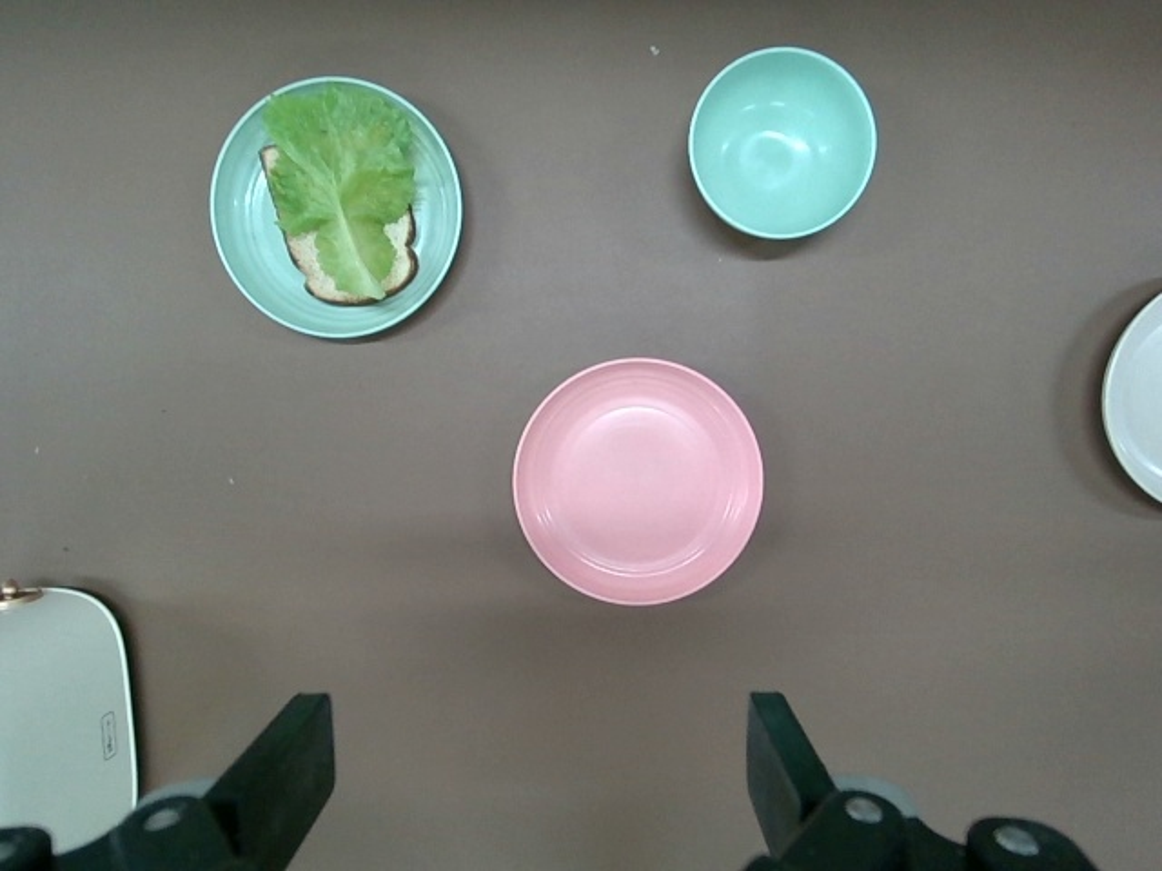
Query: Let's figure out how wide the pale green bowl at column 785, row 122 is. I need it in metres. Answer in JSON.
Result: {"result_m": 0.138}
Query: Next, the distance between the blue plate at column 247, row 236 and the pale green bowl at column 785, row 122. I need it in metres. Answer in JSON.
Result: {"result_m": 0.437}
Query: Tell me the width of the pink plate at column 640, row 463 in the real world. I need it in metres. Answer in JSON.
Result: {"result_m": 0.196}
Query: How far does the pale green bowl at column 785, row 122 lie from the point of view of this shot (metres)? Answer in JSON.
Result: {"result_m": 0.543}
